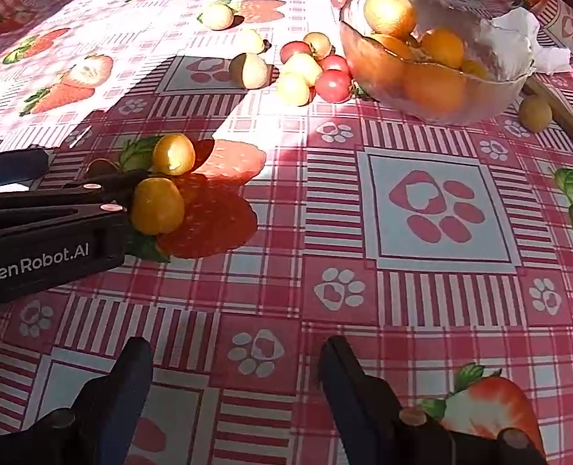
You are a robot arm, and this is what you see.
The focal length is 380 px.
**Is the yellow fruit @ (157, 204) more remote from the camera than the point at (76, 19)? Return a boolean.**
false

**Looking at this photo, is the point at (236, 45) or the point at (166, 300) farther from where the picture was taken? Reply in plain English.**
The point at (236, 45), it's more distant.

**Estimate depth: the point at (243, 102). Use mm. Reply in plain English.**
214 mm from the camera.

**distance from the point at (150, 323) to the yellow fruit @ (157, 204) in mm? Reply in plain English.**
Looks like 49 mm.

